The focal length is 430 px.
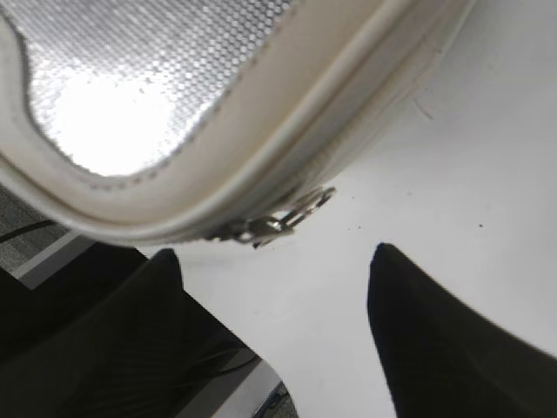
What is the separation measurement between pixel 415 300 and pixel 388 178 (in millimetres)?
121

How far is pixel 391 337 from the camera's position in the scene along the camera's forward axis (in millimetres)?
102

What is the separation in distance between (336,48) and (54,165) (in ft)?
0.192

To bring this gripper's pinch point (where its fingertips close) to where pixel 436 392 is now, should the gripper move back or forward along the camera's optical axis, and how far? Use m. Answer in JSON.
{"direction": "back", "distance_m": 0.044}

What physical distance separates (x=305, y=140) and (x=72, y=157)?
0.151ft

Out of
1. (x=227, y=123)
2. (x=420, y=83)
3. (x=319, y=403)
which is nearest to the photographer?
(x=227, y=123)

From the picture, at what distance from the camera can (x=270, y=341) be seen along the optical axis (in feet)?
0.768

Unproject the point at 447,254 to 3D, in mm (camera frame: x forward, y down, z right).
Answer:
(199, 29, 78)

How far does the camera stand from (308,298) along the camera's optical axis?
0.733 ft

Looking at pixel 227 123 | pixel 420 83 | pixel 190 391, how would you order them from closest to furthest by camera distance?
pixel 227 123 < pixel 420 83 < pixel 190 391

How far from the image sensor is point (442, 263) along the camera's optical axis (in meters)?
0.201

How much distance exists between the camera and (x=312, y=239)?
0.219m

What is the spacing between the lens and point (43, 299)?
1.601 ft

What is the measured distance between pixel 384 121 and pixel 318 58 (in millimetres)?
138

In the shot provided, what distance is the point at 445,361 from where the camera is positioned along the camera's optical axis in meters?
0.073

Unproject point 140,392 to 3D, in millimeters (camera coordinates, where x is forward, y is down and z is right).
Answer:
(89, 41, -29)

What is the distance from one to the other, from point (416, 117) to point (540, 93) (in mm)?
50

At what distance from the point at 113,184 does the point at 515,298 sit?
0.183 metres

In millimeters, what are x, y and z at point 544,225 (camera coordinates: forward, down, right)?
(186, 14, 114)

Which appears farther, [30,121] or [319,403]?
[319,403]

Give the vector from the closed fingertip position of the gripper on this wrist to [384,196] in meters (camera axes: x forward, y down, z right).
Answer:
(0.084, -0.024, 0.051)

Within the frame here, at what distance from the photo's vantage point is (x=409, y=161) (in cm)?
19.9

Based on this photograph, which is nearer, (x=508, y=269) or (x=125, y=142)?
(x=125, y=142)

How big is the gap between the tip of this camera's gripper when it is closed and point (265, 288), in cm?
11.2

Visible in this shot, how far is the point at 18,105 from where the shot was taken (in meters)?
0.089

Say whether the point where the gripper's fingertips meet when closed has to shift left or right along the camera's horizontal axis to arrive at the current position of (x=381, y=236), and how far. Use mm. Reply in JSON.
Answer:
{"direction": "right", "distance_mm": 50}

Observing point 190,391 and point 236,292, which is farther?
point 190,391
